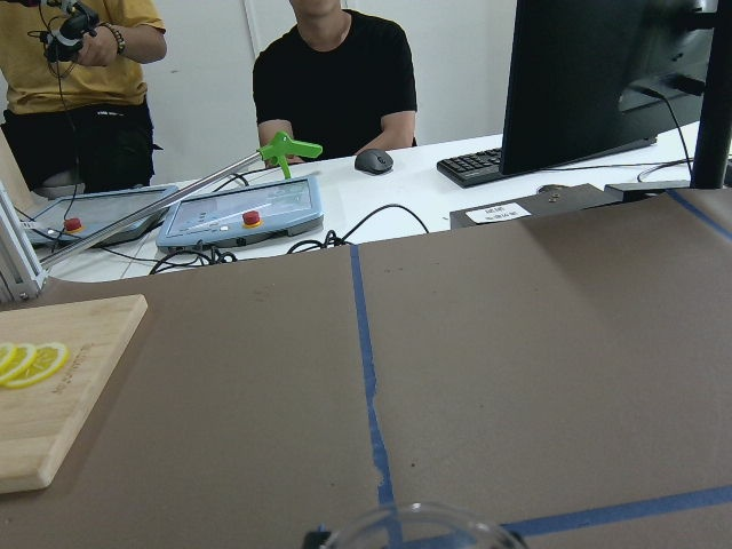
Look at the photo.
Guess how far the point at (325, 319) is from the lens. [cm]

52 cm

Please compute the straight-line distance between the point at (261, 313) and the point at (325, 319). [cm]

7 cm

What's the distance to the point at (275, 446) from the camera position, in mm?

385 mm

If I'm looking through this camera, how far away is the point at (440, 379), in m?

0.43 m

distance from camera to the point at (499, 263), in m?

0.57 m

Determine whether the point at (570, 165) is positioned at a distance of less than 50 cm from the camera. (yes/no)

No

